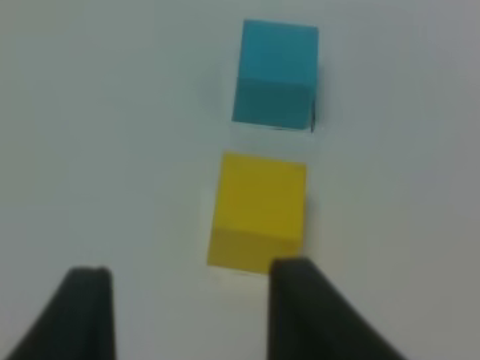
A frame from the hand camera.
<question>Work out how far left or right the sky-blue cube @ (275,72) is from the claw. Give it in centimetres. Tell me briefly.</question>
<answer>About 6.0 cm to the right.</answer>
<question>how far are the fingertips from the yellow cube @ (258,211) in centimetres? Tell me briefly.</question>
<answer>Approximately 24.8 cm.</answer>
